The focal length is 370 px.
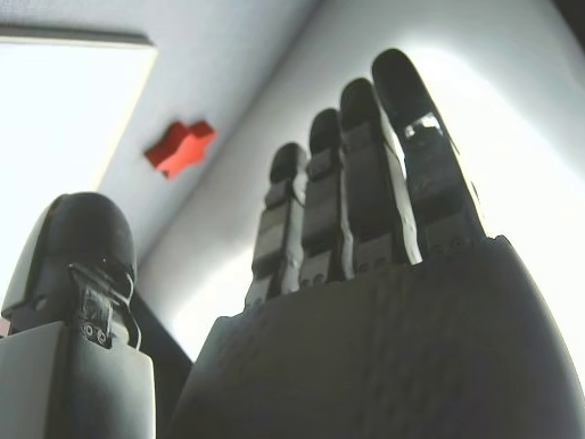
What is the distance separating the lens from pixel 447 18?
0.307 meters

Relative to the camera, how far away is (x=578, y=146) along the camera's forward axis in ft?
1.010

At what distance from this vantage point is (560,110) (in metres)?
0.303

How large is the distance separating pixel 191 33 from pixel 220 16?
2.3cm

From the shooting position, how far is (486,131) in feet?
1.074

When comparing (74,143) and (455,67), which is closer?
(74,143)

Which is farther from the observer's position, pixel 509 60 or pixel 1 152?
pixel 509 60

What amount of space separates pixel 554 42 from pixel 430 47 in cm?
9.2

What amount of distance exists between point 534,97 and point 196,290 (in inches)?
17.57

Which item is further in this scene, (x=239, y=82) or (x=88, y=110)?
(x=239, y=82)

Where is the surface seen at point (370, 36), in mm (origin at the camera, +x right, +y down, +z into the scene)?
(69, -161, 332)

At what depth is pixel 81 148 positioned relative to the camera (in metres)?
0.238

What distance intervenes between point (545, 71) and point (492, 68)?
0.039 m

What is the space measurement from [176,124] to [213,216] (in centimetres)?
17.8

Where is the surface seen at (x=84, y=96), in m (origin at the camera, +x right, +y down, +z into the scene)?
(-0.114, -0.068, 0.207)

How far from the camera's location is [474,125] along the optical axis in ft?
1.079

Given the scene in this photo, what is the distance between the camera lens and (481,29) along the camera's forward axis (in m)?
0.302

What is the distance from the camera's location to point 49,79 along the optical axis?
0.182 m

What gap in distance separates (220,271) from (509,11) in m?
0.405

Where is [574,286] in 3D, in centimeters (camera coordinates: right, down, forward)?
(26.4, 6.3, 34.7)

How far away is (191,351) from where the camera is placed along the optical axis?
58.0 cm
